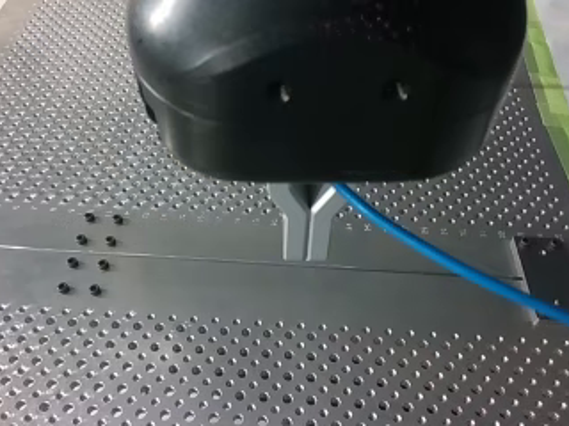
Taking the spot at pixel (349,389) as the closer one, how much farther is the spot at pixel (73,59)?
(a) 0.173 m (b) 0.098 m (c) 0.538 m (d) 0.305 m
d
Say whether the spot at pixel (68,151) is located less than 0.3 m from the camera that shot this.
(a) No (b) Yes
a
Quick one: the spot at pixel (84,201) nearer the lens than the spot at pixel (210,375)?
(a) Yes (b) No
b
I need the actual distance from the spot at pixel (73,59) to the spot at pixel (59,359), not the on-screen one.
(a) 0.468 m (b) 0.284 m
a
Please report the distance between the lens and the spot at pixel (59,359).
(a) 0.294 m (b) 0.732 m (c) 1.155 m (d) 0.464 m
d
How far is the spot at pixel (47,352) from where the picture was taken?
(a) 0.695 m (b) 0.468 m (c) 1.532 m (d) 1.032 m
b
